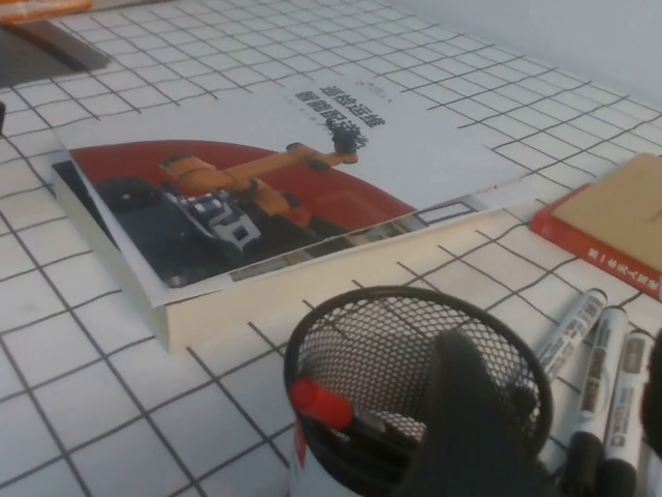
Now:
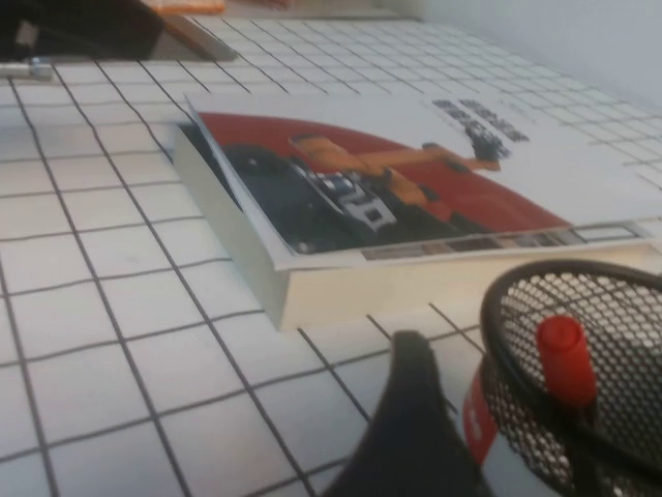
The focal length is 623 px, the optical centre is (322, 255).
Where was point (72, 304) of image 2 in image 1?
out of view
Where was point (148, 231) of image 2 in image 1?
[40, 276]
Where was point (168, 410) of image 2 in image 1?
[76, 446]
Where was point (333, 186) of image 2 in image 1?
[203, 209]
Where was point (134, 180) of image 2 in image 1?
[22, 224]
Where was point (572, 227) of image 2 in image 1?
[416, 212]
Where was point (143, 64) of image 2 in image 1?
[16, 89]
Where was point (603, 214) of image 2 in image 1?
[444, 192]
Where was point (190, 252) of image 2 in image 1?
[82, 290]
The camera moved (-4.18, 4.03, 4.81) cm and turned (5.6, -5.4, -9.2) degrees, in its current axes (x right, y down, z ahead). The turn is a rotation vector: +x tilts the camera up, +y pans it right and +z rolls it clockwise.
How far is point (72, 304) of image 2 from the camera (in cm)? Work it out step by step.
In image 1: out of view, so can't triangulate
Depth ≈ 29.2 cm
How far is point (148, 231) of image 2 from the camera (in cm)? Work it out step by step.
In image 1: (40, 276)
Lens distortion: small
Without the rotation = (40, 276) rotated by (-5.6, 5.4, 9.2) degrees = (102, 296)
Shift in y = 296 - 231 = 65 px
Pixels from centre = 296 - 255 = 41 px
Depth = (focal length × move down - pixels from centre × move ahead) / shift = (623 × 4.03 - 41 × 4.81) / 65 = (2510.69 - 197.21) / 65 = 2313.48 / 65 = 35.6 cm
